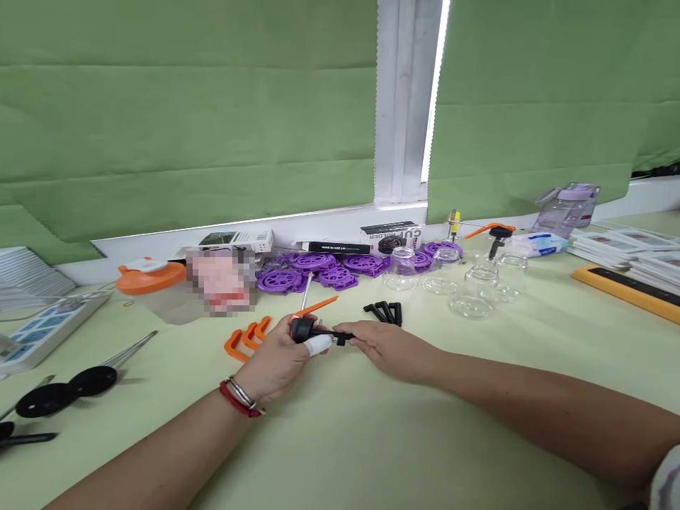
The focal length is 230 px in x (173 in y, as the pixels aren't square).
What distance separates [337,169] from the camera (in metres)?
0.538

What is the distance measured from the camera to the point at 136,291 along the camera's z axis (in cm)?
37.2

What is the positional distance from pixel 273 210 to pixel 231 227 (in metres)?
0.110

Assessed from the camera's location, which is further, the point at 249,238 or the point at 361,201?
the point at 361,201

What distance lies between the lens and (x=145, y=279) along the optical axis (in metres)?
0.374

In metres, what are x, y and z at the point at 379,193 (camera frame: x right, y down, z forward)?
(0.114, -0.235, 0.647)

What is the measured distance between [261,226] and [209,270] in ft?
0.626

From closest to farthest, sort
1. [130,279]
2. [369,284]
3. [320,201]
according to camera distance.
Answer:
[130,279]
[369,284]
[320,201]

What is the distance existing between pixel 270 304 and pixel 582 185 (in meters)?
0.846

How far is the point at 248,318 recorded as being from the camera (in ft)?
1.420

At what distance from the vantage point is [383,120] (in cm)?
52.2

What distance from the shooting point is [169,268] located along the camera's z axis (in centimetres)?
38.5

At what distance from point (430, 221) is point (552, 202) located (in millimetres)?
341

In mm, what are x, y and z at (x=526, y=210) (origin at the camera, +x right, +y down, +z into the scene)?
(583, -183, 678)

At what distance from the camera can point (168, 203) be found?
0.496 m

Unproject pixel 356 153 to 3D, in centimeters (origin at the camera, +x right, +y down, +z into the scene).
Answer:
(3.8, -30.6, 51.5)

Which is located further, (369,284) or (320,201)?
(320,201)

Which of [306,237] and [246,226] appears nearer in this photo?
[246,226]

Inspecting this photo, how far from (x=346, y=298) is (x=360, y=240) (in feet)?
0.795

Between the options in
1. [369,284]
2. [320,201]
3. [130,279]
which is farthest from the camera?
[320,201]

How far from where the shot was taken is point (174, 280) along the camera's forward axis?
0.394m

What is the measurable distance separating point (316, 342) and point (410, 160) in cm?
61.3

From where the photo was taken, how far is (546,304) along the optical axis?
1.273 ft
